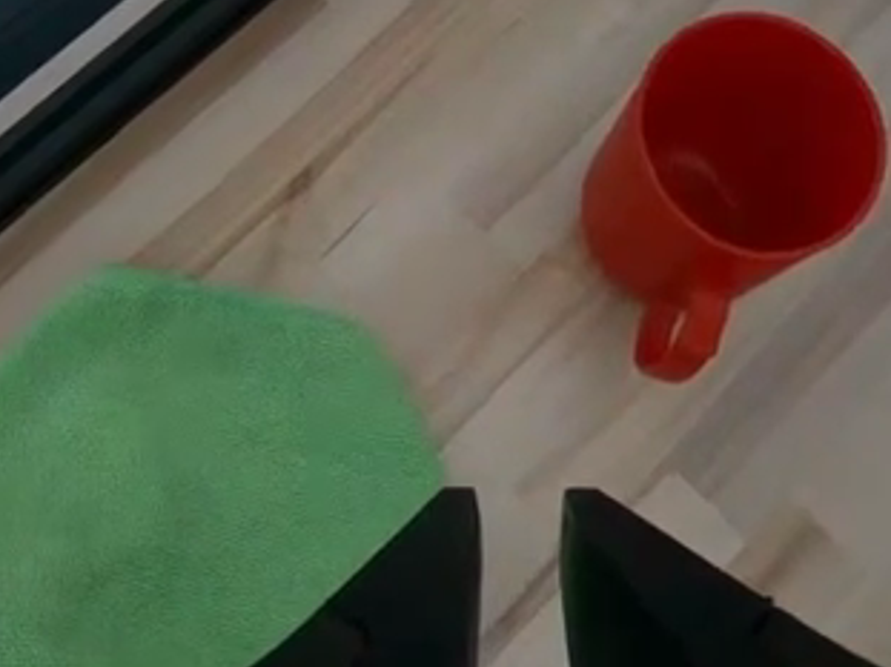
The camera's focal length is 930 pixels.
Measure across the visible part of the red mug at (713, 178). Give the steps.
True size ~ 10.9 cm
Edge pixels: (609, 273), (846, 58)
Size in pixels = sqrt((846 - 609)**2 + (273 - 58)**2) = 320 px
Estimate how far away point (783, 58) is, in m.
0.318
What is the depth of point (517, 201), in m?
0.382
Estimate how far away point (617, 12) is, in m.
0.404
